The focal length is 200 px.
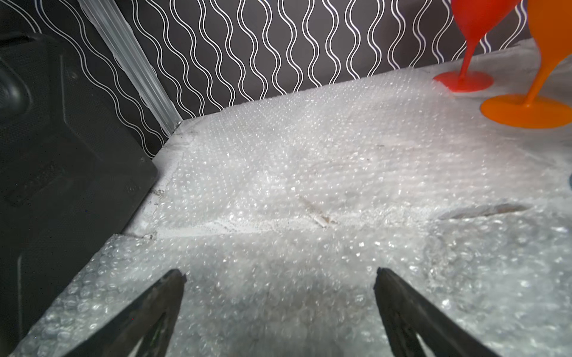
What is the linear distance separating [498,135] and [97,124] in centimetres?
44.6

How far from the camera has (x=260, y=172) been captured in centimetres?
26.8

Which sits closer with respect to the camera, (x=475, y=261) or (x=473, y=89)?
(x=475, y=261)

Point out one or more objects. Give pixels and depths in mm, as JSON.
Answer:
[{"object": "wrap", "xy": [309, 154], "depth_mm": 272}]

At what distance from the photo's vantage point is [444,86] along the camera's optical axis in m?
0.320

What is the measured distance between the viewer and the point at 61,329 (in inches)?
7.05

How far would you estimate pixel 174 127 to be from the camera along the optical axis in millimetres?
501

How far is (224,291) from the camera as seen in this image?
0.171m

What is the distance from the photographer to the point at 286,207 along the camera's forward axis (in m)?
0.218

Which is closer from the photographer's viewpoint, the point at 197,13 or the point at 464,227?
the point at 464,227

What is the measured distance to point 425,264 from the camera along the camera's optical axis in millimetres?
149

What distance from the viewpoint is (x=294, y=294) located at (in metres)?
0.157

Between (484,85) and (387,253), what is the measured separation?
0.309m

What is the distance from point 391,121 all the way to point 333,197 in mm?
152

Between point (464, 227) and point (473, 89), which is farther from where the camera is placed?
point (473, 89)

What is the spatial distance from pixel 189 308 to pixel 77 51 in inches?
17.18

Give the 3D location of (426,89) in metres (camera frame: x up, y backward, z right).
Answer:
(0.123, -0.324, 0.233)

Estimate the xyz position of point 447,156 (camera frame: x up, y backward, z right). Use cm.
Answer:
(1.5, -21.5, 17.8)
